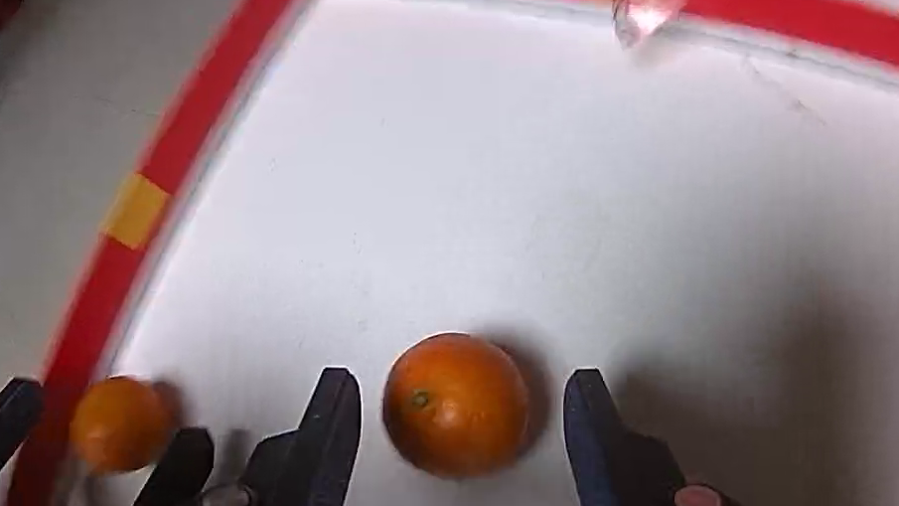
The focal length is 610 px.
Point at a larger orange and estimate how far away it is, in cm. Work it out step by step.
Pixel: (454, 395)
Opposite edges: (383, 405), (528, 405)
Size in the image = 528 - 383 = 145 px
Real size ≈ 3.1 cm
Distance from the camera = focal length · real size / size in the image = 610 · 3.1 / 145 = 13.0 cm
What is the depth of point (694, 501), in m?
0.07
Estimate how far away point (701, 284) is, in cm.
14.7
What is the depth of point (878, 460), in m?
0.11
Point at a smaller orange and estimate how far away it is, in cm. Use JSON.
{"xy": [122, 421], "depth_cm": 16.0}
